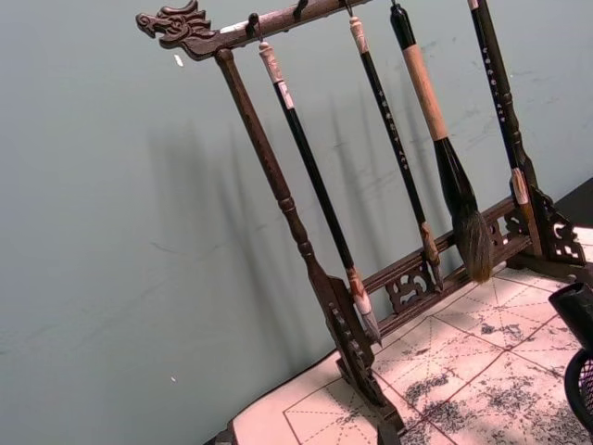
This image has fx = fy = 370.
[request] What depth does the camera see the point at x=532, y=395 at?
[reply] I'd say 38.0 centimetres.
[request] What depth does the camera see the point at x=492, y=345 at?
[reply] I'd say 46.2 centimetres.
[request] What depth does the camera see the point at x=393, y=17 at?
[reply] I'd say 36.9 centimetres.
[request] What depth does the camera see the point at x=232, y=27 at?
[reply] I'd say 32.1 centimetres.
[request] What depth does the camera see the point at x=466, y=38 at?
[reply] I'd say 57.3 centimetres.
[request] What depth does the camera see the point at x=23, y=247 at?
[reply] I'd say 41.2 centimetres.
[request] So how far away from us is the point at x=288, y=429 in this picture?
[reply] Approximately 45.9 centimetres.
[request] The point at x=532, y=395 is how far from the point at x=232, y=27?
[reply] Straight line: 47.2 centimetres.
